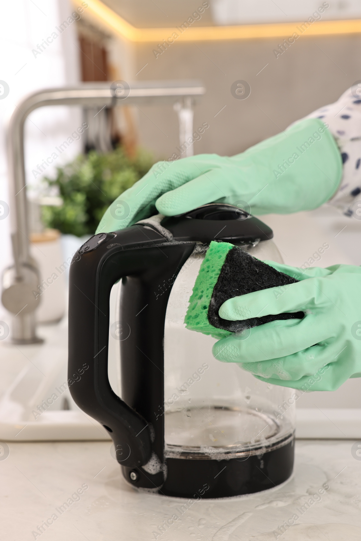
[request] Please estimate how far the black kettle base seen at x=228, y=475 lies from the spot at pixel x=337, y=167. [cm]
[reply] 37.8 centimeters
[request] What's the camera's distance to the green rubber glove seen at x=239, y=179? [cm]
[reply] 71.3 centimeters
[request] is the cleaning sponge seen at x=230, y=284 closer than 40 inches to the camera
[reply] Yep
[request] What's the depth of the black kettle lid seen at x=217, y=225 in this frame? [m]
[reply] 0.578 meters
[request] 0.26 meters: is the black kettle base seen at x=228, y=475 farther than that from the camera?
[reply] Yep
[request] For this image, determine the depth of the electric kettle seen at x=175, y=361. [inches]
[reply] 23.9 inches
